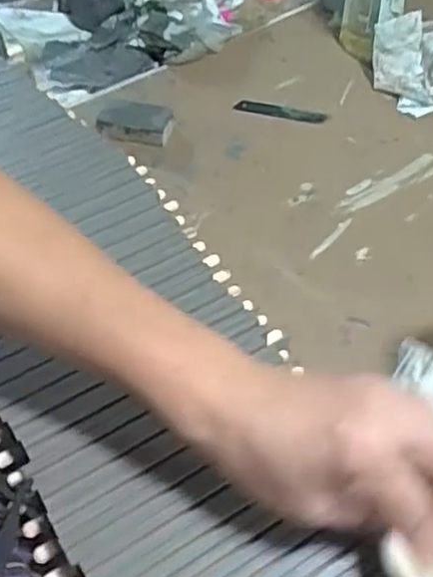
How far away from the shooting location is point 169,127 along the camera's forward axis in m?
0.696

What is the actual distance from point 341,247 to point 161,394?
0.332 meters

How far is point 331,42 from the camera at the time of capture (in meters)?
0.787

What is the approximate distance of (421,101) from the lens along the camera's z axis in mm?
712

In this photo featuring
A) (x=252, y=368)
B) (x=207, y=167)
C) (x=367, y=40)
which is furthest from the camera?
(x=367, y=40)

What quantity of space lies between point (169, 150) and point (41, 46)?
25.2cm

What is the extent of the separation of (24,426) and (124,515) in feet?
0.253

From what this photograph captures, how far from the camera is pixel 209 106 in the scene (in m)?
0.749

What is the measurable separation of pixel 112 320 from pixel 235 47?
0.573 meters

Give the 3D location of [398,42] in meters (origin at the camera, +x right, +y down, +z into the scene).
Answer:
(0.192, -0.260, 0.714)

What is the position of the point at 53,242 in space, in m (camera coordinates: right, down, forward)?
(-0.077, -0.022, 0.331)

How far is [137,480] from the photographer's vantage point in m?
0.358

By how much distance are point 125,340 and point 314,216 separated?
349mm

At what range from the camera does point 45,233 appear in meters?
0.332

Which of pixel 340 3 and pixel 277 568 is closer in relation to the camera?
pixel 277 568

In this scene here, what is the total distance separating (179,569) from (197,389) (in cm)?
9.4

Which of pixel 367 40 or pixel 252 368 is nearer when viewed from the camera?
pixel 252 368

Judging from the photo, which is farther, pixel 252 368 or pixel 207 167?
pixel 207 167

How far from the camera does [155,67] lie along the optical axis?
0.809 m

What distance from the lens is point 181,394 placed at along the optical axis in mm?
313

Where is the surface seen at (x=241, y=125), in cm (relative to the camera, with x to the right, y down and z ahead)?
(2.7, -17.2, 72.0)

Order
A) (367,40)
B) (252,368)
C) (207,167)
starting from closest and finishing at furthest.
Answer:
(252,368), (207,167), (367,40)

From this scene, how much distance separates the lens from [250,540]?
337 millimetres
